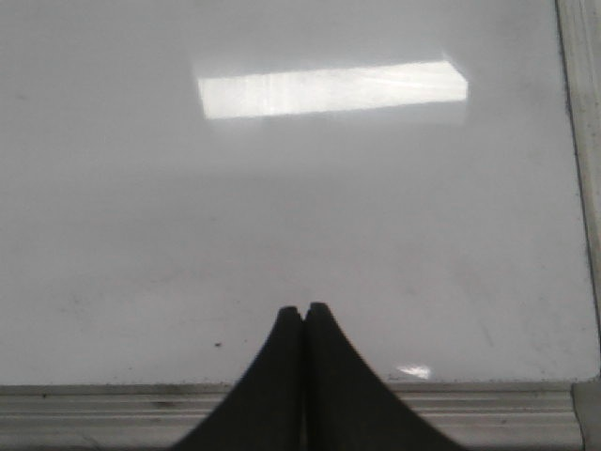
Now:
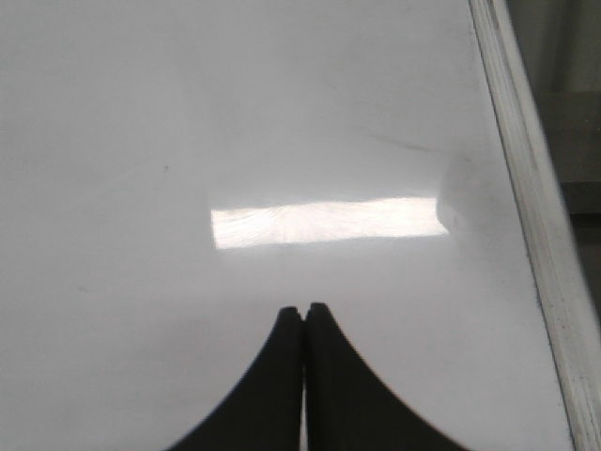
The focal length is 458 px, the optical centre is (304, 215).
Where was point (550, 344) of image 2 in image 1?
[573, 154]
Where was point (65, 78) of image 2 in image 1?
out of view
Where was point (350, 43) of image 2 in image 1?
out of view
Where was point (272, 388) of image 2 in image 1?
on the gripper
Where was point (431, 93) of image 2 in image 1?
out of view
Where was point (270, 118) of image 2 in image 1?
out of view
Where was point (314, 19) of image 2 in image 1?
out of view
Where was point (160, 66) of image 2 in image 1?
out of view
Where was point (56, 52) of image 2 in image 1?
out of view
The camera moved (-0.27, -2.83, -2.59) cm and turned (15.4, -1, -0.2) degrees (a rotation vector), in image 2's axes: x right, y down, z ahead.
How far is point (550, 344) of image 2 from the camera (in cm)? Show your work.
Match in image 1: (573, 154)
Lens distortion: small
Without the rotation = (573, 154) rotated by (-15.4, 1, 0.2) degrees = (584, 279)
Disparity in y = 279 - 344 = -65 px
Pixels from centre = 279 - 215 = 64 px
Depth = (focal length * move down - pixels from centre * move ahead) / disparity = (458 * (-2.83) - 64 * (-2.59)) / (-65) = (-1296.14 - (-165.76)) / (-65) = -1130.38 / (-65) = 17.4 cm
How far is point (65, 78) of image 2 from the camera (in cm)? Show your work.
Match in image 1: out of view, so can't triangulate
Estimated depth ≈ 25.1 cm
